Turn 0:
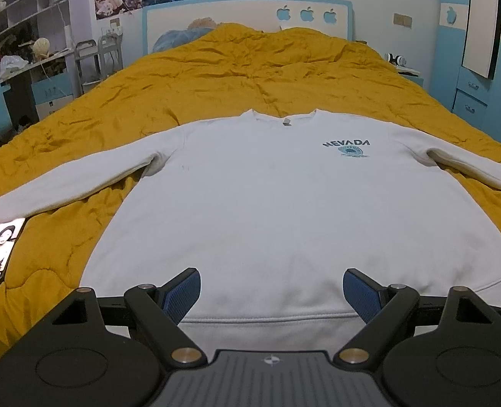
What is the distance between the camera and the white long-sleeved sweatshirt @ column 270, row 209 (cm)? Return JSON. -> {"value_cm": 32.7}
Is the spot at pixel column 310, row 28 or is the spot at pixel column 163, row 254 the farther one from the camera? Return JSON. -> {"value": "spot at pixel column 310, row 28"}
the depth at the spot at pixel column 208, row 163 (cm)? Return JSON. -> {"value_cm": 46.0}
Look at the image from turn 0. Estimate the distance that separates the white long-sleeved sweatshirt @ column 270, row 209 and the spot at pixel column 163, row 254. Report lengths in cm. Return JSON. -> {"value_cm": 13.1}
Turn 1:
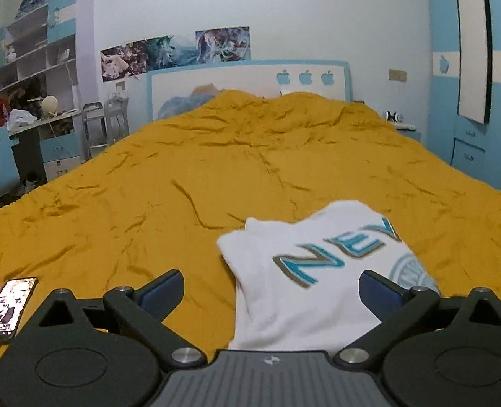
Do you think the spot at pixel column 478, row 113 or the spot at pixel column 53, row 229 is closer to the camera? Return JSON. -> {"value": "spot at pixel column 53, row 229"}
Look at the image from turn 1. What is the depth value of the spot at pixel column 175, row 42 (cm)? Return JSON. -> {"value_cm": 190.8}
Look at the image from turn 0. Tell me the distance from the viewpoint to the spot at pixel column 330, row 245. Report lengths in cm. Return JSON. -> {"value_cm": 27.1}
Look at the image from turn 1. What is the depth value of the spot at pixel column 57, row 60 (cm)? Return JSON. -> {"value_cm": 175.9}
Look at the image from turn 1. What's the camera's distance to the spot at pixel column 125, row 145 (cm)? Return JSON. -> {"value_cm": 118.8}
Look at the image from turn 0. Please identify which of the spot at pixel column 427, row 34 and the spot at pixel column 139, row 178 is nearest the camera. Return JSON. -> {"value": "spot at pixel column 139, row 178"}
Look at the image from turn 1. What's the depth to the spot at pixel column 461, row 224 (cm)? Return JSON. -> {"value_cm": 43.1}
